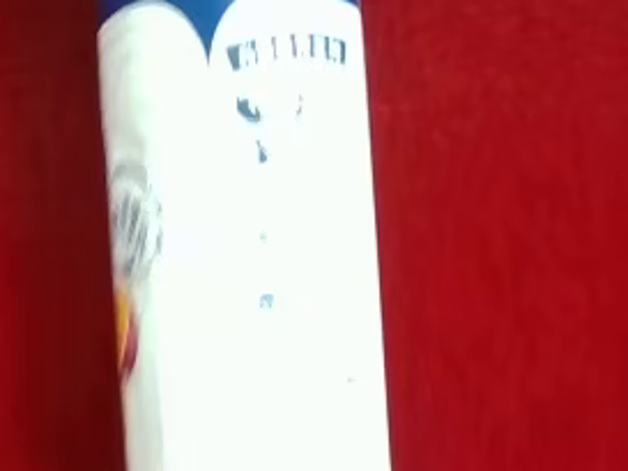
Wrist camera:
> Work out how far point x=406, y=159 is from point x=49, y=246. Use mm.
76 millimetres
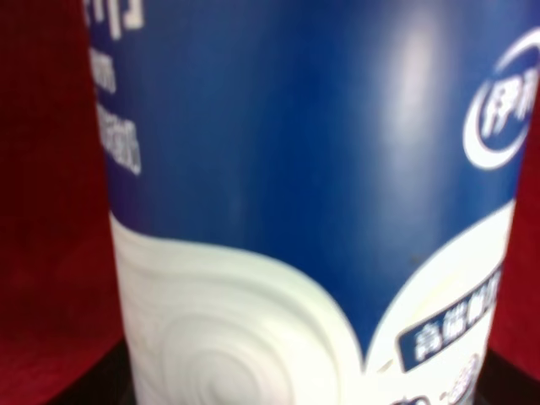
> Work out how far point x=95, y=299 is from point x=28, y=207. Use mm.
35 millimetres
